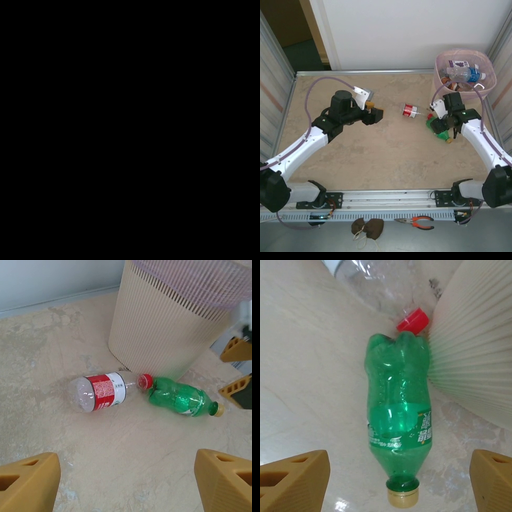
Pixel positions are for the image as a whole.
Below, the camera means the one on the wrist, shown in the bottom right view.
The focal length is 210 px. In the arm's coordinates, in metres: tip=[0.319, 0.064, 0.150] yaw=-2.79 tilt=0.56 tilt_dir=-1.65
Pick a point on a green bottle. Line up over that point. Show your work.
Green bottle: at (399, 406)
Spot straight below the gripper: (374, 426)
Offset right in the picture ~ 0.020 m
Offset up in the picture ~ 0.017 m
Picture right, in the arm's axes = (cos(yaw), sin(yaw)) = (cos(-2.79), sin(-2.79)) = (-0.939, -0.344)
Picture up, in the arm's axes = (-sin(yaw), cos(yaw)) = (0.344, -0.939)
Move = offset right * picture right + offset up * picture up = 0.020 * (-0.939, -0.344) + 0.017 * (0.344, -0.939) = (-0.013, -0.023) m
Target = tip + move = (0.319, 0.064) + (-0.013, -0.023) = (0.306, 0.041) m
Distance to move = sqrt((-0.013)**2 + (-0.023)**2) = 0.026 m
Lined up to begin with (within 0.02 m)? 0.026 >= 0.02, so no
